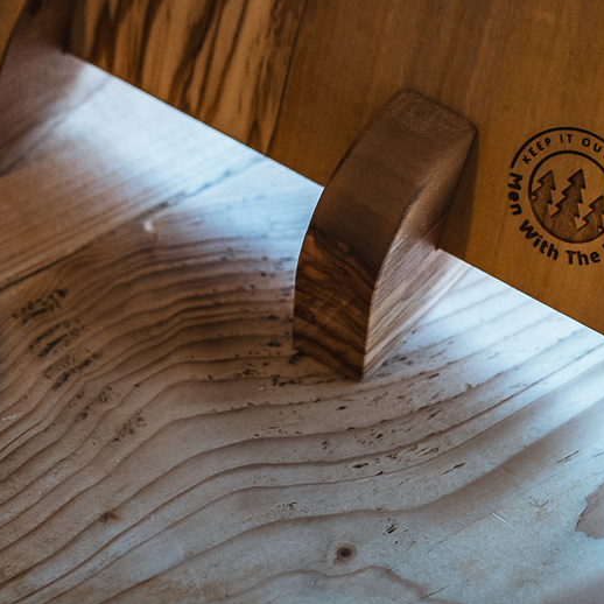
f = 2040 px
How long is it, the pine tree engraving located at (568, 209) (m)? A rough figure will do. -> Approximately 0.02 m.
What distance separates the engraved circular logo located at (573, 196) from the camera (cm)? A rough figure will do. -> About 60 cm.
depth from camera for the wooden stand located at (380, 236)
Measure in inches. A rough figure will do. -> That's 24 in.
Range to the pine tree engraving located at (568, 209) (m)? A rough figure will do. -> That's 0.61 m.
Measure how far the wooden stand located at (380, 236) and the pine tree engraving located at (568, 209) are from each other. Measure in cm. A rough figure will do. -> It comes to 6 cm.
